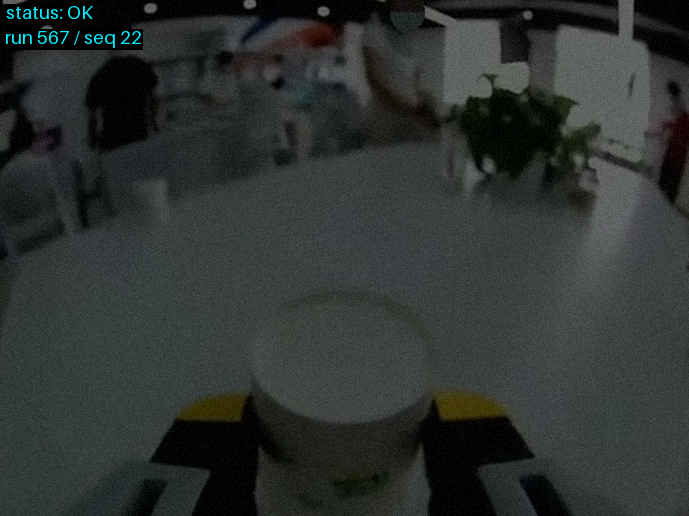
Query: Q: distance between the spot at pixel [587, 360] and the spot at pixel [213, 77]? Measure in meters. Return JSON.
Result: {"answer_m": 4.473}
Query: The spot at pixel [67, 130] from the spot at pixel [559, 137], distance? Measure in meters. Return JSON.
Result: {"answer_m": 2.945}
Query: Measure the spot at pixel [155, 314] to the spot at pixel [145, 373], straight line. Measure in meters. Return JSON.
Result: {"answer_m": 0.100}
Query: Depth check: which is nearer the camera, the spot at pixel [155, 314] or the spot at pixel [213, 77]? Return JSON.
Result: {"answer": "spot at pixel [155, 314]"}
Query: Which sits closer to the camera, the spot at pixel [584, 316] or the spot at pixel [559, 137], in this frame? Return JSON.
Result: {"answer": "spot at pixel [584, 316]"}
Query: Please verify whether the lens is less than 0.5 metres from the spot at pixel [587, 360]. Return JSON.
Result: {"answer": true}
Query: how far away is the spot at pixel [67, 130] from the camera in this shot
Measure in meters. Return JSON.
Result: {"answer_m": 1.665}
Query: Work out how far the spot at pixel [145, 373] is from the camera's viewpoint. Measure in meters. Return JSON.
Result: {"answer_m": 0.262}
